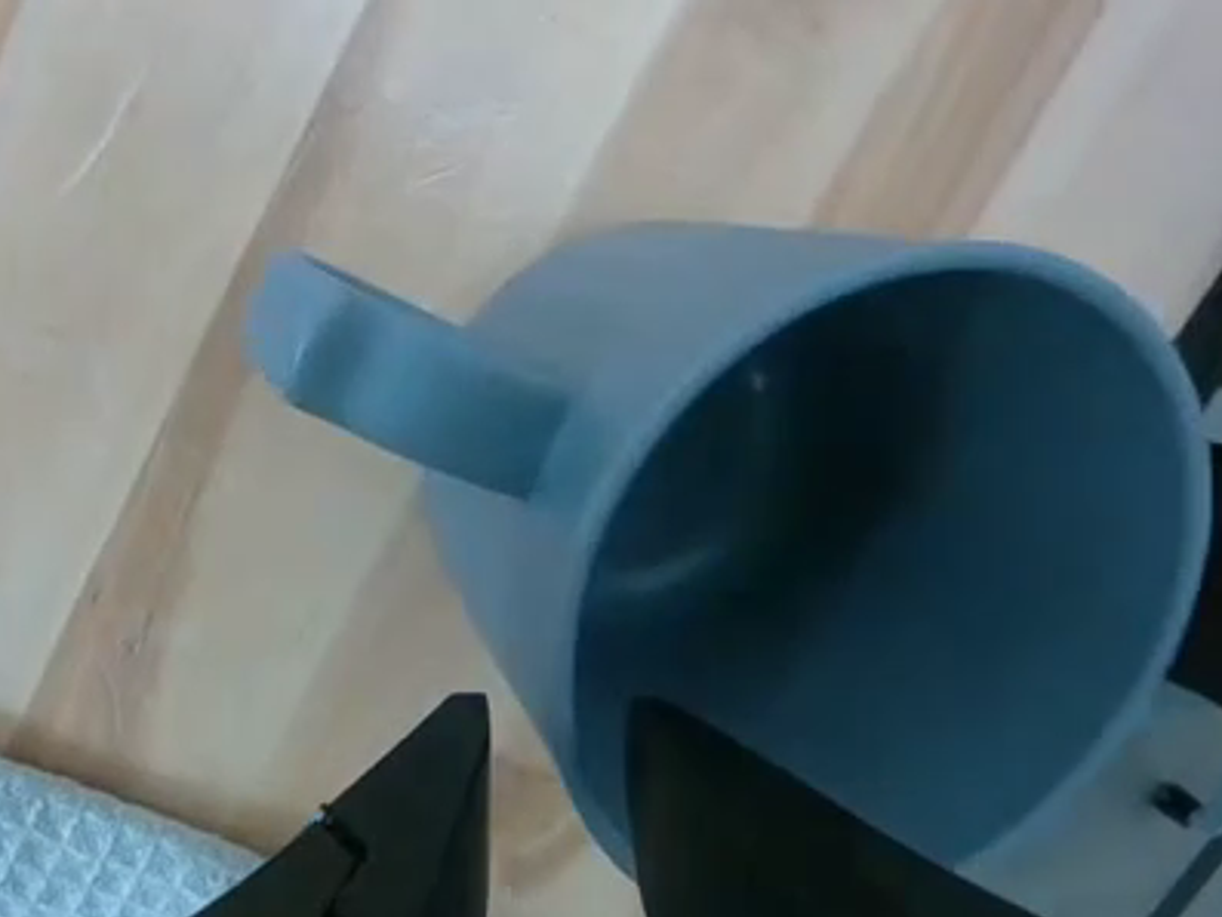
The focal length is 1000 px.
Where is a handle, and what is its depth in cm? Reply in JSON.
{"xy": [370, 364], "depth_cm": 10.0}
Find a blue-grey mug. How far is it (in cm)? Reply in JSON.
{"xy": [814, 456], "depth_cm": 16.8}
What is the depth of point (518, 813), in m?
0.224
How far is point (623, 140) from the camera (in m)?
0.176
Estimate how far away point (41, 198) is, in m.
0.155
